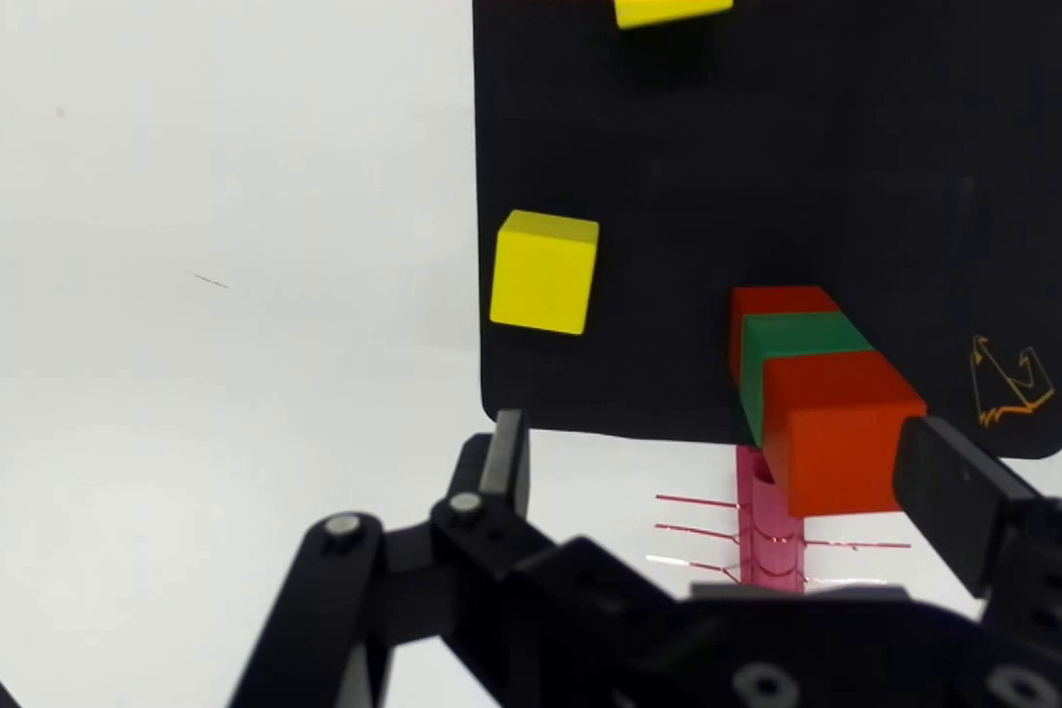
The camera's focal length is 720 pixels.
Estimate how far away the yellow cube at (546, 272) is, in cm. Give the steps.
True size ≈ 4.8 cm
Edges: (495, 264), (591, 279)
Size in the image = sqrt((591 - 495)^2 + (279 - 264)^2) = 97 px
Distance = focal length * true size / size in the image = 720 * 4.8 / 97 = 35.6 cm
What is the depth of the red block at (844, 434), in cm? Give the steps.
True size ≈ 6.5 cm
Edges: (839, 354), (849, 512)
Size in the image = sqrt((849 - 839)^2 + (512 - 354)^2) = 158 px
Distance = focal length * true size / size in the image = 720 * 6.5 / 158 = 29.6 cm
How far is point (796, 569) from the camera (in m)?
0.471
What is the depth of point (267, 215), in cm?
40.6
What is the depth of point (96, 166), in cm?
39.9
